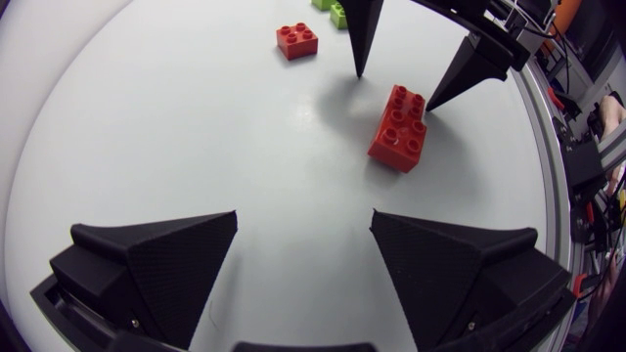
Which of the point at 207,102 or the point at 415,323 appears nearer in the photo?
the point at 415,323

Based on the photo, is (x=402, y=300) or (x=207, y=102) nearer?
(x=402, y=300)

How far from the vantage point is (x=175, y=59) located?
0.20m

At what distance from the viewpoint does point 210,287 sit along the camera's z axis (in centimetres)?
7.8

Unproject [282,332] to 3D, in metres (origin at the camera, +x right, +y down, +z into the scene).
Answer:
(-0.012, 0.106, 0.105)

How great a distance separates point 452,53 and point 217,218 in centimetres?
31.4

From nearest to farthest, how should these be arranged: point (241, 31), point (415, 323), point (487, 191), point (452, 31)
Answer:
1. point (415, 323)
2. point (487, 191)
3. point (241, 31)
4. point (452, 31)

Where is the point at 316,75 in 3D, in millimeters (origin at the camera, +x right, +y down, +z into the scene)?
(12, -74, 188)

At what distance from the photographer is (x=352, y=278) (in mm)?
120

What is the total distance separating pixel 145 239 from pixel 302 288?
0.10 m

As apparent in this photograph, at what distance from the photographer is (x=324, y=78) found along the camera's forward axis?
0.19 metres

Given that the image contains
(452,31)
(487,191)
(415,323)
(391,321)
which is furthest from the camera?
(452,31)

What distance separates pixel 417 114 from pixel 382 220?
0.10 m

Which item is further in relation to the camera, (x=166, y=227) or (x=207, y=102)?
(x=207, y=102)

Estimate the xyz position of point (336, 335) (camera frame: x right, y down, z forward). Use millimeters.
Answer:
(21, 109, 104)

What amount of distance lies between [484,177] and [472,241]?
155mm

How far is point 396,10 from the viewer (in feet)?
0.84

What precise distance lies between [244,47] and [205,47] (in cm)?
4.8

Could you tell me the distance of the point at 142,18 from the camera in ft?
0.90

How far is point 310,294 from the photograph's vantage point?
11.6cm

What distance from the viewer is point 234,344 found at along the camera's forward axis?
99 mm

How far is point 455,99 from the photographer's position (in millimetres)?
183

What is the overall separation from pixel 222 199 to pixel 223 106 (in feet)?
0.26
